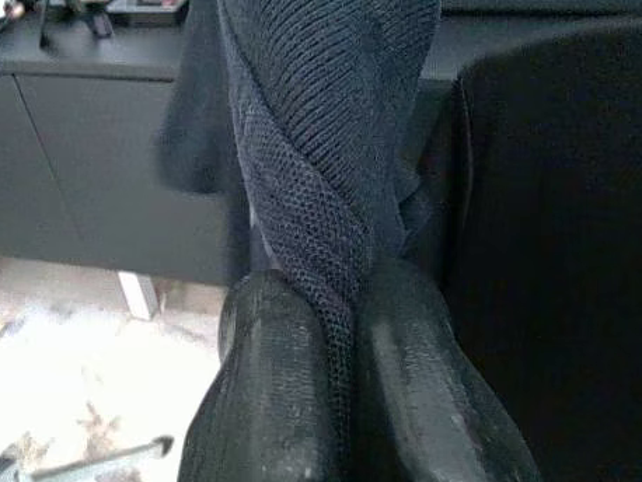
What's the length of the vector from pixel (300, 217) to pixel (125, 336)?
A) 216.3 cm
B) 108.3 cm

B)

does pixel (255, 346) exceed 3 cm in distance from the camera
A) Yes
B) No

A)

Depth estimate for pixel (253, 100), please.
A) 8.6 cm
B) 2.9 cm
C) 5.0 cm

A)

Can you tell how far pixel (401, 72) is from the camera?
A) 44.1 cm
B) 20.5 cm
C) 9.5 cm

C)

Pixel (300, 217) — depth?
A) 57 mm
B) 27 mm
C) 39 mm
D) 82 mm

D)

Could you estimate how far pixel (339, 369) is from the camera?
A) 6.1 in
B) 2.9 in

B)

